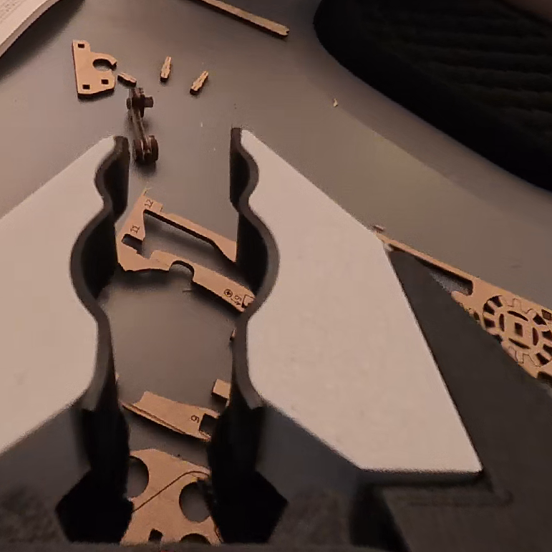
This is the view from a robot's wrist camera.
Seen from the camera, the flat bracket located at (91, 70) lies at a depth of 10 inches.
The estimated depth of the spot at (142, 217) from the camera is 8 inches.
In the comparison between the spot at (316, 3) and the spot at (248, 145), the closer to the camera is the spot at (248, 145).
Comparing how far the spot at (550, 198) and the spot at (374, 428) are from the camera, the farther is the spot at (550, 198).
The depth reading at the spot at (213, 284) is 8 inches.
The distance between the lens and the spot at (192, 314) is 8 inches.
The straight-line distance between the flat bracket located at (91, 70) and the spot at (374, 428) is 9 inches.
